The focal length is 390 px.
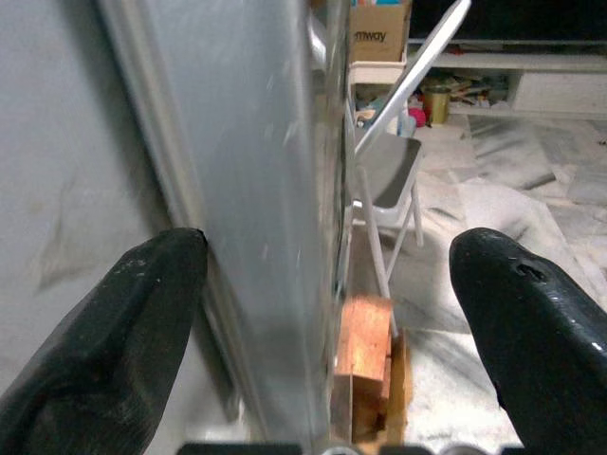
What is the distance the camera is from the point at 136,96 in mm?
80

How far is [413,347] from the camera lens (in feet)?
3.214

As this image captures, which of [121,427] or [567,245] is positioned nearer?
[121,427]

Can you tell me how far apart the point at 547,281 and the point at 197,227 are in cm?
7.6

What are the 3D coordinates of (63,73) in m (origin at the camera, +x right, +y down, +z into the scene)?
(-0.046, -0.028, 0.073)

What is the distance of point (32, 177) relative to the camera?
7.7 cm

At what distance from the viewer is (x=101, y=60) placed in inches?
2.93

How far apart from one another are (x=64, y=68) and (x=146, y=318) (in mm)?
49

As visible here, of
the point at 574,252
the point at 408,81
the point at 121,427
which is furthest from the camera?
the point at 574,252

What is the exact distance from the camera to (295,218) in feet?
0.295

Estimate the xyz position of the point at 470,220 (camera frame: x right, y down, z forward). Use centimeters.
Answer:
(57.6, -1.8, 137.2)

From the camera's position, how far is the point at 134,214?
0.097 m

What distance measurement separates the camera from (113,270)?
0.075 metres

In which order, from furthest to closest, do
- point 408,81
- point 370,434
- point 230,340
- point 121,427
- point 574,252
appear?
point 574,252
point 370,434
point 408,81
point 230,340
point 121,427

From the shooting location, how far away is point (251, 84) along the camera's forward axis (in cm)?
7.1

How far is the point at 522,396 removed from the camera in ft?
0.243

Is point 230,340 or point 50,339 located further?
point 230,340

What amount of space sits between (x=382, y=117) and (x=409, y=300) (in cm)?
59.4

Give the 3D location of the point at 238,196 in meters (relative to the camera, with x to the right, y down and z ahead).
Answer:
(-0.016, -0.007, 0.088)

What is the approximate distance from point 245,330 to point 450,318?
1.033m

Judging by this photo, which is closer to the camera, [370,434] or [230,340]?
[230,340]

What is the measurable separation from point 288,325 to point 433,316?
102.2cm

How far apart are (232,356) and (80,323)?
0.074m
